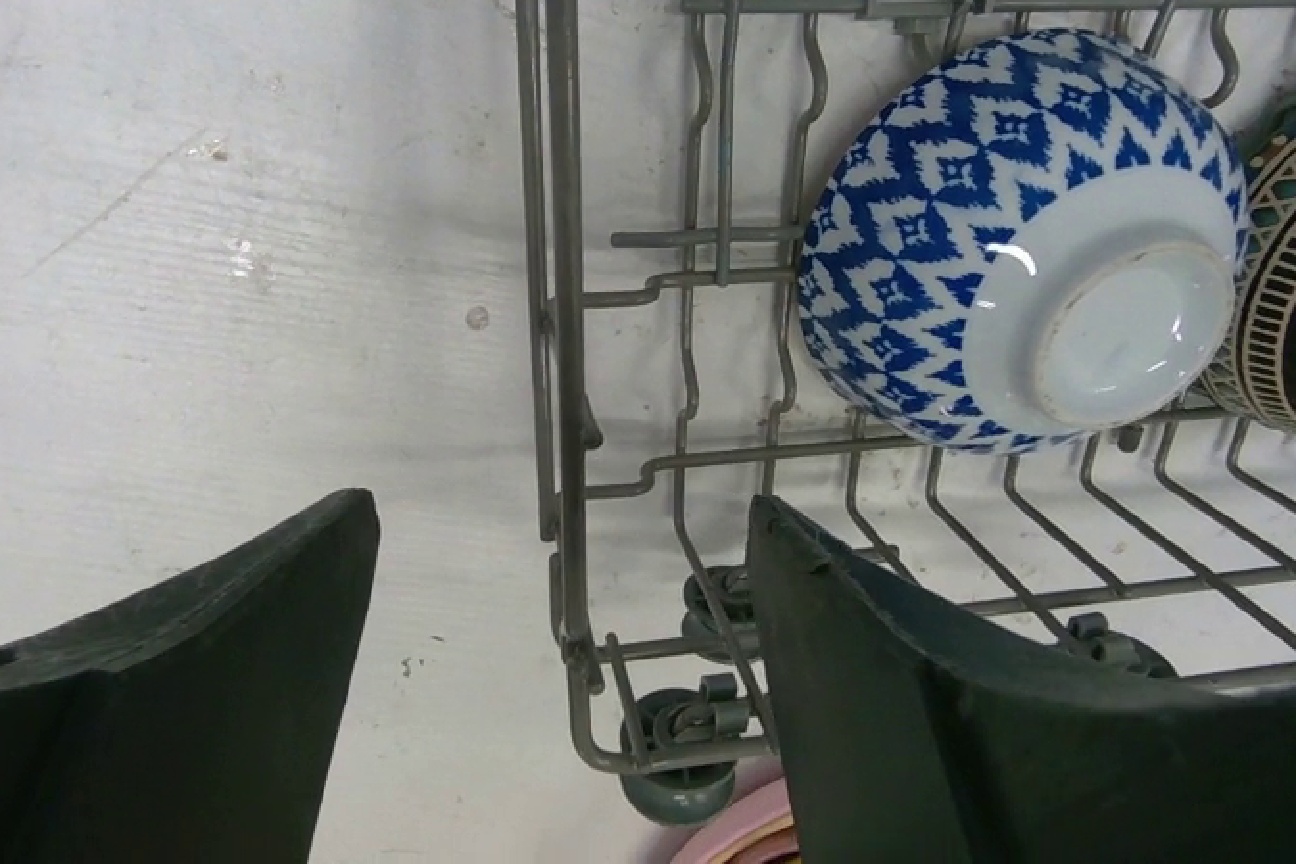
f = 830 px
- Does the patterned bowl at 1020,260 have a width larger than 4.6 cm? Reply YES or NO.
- YES.
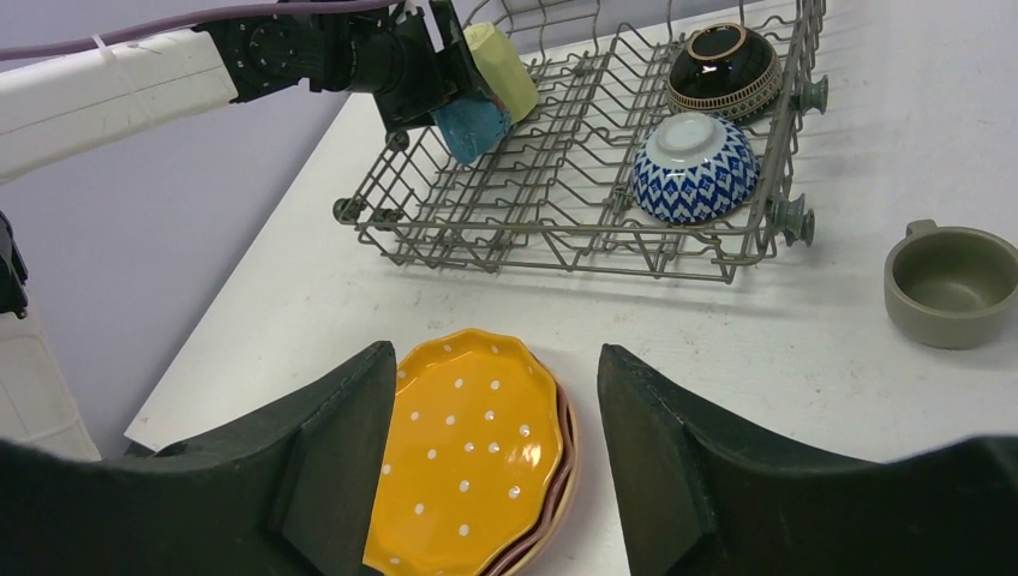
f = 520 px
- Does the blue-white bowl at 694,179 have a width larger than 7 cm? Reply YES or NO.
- YES.
